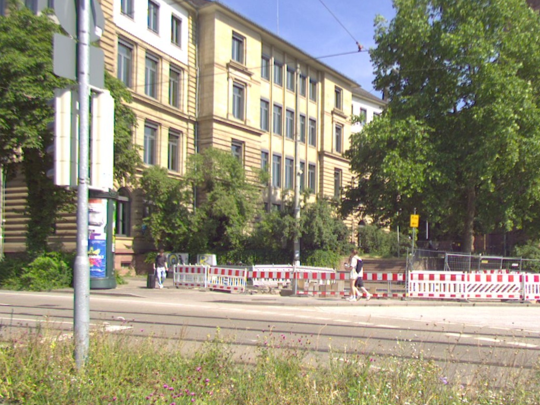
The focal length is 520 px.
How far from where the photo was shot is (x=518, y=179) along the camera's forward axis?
34.7 meters

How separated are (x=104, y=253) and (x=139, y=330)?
14.3 meters

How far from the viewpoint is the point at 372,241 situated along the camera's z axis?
2063 inches

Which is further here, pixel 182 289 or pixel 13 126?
pixel 182 289

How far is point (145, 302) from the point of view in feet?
61.3

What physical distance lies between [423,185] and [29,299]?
2144 cm

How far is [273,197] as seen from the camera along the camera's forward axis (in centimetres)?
4528

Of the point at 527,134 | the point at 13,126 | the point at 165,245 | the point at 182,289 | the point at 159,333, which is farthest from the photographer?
the point at 165,245

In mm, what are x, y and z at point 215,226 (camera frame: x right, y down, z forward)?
(-3274, 1421, 32547)

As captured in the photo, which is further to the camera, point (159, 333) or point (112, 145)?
point (159, 333)

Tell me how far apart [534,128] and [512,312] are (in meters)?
18.0

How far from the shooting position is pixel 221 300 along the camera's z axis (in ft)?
62.6

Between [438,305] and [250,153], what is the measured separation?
2677 centimetres

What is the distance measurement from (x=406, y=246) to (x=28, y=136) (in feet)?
142

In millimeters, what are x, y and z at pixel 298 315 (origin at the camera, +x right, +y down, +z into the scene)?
(782, 2983, 13951)

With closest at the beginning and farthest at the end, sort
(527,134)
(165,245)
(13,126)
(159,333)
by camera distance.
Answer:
(159,333)
(13,126)
(527,134)
(165,245)

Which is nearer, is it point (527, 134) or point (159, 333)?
point (159, 333)

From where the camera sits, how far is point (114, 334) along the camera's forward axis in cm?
1023

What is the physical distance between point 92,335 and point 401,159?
983 inches

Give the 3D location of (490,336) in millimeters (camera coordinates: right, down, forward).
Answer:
(4249, 2507, 9541)

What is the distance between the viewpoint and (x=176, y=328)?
35.6 ft

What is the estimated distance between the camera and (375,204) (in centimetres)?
3199

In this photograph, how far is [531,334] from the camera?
970 cm
